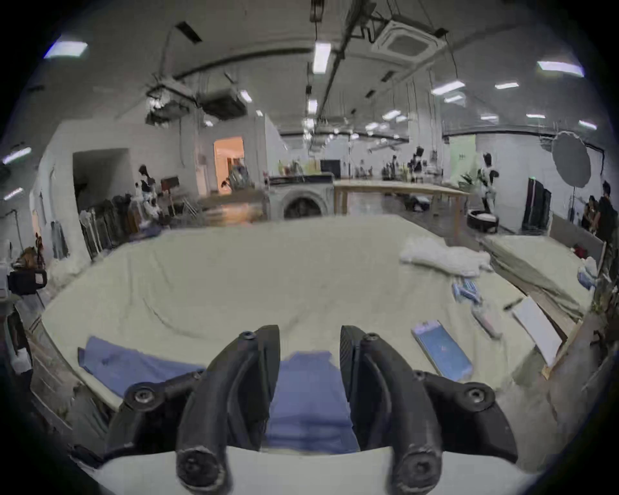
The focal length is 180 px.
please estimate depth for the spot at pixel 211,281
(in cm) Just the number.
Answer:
54
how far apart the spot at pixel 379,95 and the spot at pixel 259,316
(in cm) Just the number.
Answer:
909
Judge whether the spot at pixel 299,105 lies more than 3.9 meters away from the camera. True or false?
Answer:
True.
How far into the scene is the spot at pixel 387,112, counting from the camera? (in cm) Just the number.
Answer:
621
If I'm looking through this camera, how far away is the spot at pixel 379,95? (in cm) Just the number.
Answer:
572
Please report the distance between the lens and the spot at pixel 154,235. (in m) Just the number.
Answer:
0.99
